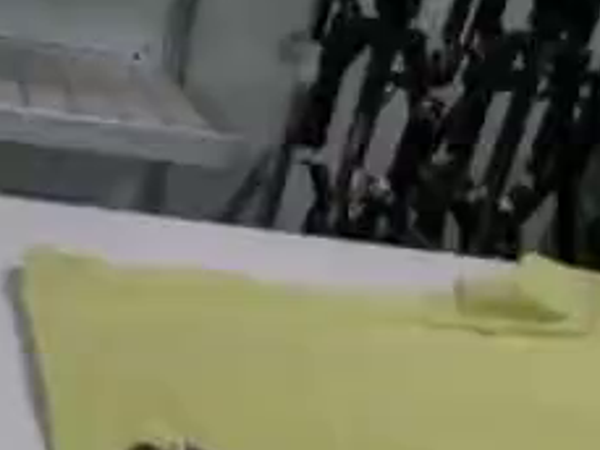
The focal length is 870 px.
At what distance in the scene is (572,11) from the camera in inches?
53.52

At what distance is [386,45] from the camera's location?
1214 millimetres

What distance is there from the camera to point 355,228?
1.258 metres

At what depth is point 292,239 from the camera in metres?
0.562

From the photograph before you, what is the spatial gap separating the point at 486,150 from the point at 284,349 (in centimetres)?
105.1

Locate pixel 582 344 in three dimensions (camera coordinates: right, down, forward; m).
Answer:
(0.151, 0.066, 0.514)

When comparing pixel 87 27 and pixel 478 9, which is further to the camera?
pixel 87 27

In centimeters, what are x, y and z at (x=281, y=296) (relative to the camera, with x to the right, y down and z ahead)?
(-1.1, 3.8, 46.4)

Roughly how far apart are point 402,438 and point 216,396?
76 millimetres

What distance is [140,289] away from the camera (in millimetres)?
423

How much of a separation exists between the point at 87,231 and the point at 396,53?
79.3cm

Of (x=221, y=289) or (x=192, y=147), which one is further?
(x=192, y=147)

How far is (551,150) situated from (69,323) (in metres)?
1.270

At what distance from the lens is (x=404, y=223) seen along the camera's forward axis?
1.224 meters

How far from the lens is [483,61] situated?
4.215ft

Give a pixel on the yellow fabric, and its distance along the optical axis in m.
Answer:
[459,422], 0.387 m

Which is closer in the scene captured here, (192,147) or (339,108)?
(192,147)

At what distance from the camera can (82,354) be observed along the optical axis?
35.1cm
